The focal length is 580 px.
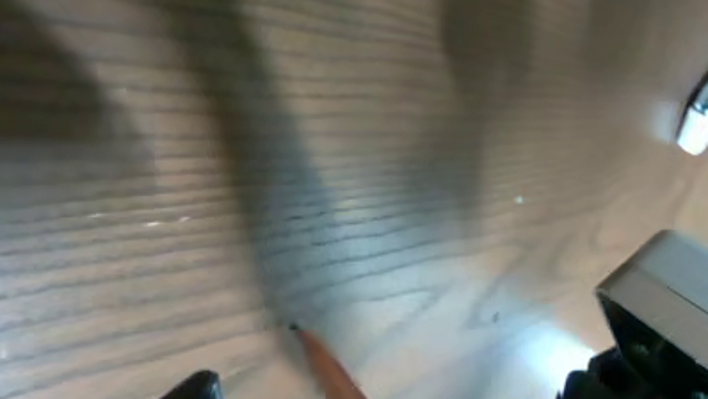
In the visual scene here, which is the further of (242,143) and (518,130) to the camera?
(518,130)

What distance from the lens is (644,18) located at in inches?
11.96

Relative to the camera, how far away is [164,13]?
0.357 ft

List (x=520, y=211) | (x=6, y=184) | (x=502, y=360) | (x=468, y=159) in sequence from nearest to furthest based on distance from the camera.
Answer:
(x=6, y=184)
(x=468, y=159)
(x=520, y=211)
(x=502, y=360)

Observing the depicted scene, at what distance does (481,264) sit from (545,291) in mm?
141

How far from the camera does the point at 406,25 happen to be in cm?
16.1

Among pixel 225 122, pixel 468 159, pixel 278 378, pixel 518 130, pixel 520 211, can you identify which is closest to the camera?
pixel 225 122

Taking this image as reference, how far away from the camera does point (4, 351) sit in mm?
117

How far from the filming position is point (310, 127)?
151mm

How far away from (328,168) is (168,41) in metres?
0.063

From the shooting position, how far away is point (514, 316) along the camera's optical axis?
37.3 centimetres

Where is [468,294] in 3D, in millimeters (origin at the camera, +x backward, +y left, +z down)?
(-292, -59, 48)

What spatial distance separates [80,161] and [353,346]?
0.459 feet

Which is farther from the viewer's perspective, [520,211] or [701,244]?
[520,211]

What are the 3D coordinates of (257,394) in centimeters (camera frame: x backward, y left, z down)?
(-19.0, 3.1, 6.3)

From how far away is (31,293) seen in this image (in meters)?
0.116

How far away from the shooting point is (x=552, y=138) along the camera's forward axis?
11.16 inches

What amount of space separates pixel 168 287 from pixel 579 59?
21.2 centimetres

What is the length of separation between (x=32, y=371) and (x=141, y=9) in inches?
3.06

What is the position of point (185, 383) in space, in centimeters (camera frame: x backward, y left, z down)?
(-8.6, 2.4, 2.7)

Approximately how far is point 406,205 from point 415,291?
5.3 cm

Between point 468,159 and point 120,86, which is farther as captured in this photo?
point 468,159

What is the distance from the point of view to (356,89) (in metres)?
0.158
